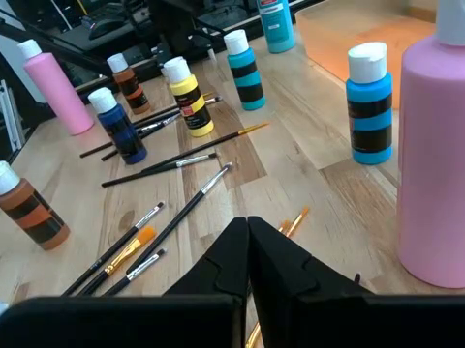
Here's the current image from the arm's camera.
What is the remaining forward travel for the fingers to reach the yellow bottle? No need to be exact.
about 28cm
quick one: wrist camera frame, up or down for the fingers to point at the yellow bottle
up
Would lining up on the yellow bottle mean heading right? Write 1 for yes and 0 for no.
0
left/right distance from the fingertips to the white cap at 368,53
No need to be exact.
10cm to the right
How much more must the gripper move forward for its fingers to be level with the white cap at 368,53? No need to be exact.
about 15cm
Teleop check: in the wrist view, should I jog up or down to line up with the white cap at 368,53, and how far? No need to be exact.
6cm up
